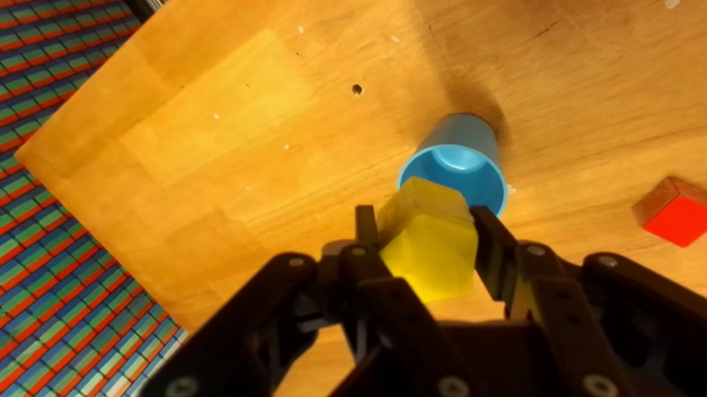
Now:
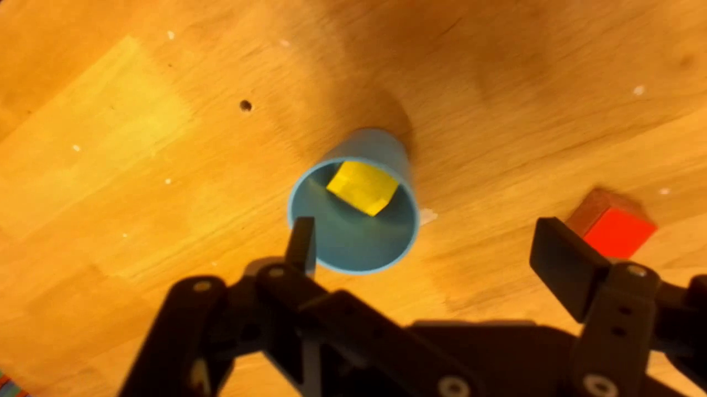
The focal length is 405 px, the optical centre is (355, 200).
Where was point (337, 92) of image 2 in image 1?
[436, 81]
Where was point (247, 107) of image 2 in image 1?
[358, 90]
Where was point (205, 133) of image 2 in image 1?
[320, 110]
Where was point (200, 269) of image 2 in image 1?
[305, 220]
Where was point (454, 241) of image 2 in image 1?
[528, 214]
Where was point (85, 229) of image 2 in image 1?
[217, 181]
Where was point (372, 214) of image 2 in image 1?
moved
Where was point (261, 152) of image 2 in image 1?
[366, 128]
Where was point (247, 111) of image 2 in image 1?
[358, 94]
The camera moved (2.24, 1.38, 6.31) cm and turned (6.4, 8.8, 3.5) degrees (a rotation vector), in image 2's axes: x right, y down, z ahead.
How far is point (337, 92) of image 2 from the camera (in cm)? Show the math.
Same point in image 1: (436, 81)
Lens distortion: small
Without the rotation = (436, 81) rotated by (-6.4, -8.8, -3.5) degrees = (366, 128)
Disparity in y = 128 - 92 = 36 px
Pixels from centre = 128 - 200 = -72 px
Depth = (focal length · move down - pixels from centre · move ahead) / disparity = (405 · 1.38 - (-72) · 6.31) / 36 = (558.9 - (-454.32)) / 36 = 1013.22 / 36 = 28.1 cm
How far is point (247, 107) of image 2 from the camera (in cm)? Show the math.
Same point in image 1: (358, 90)
Lens distortion: small
Without the rotation = (358, 90) rotated by (-6.4, -8.8, -3.5) degrees = (291, 138)
Disparity in x = 291 - 247 = 44 px
Pixels from centre = 291 - 355 = -64 px
Depth = (focal length · move right - pixels from centre · move ahead) / disparity = (405 · 2.24 - (-64) · 6.31) / 44 = (907.2 - (-403.84)) / 44 = 1311.04 / 44 = 29.8 cm
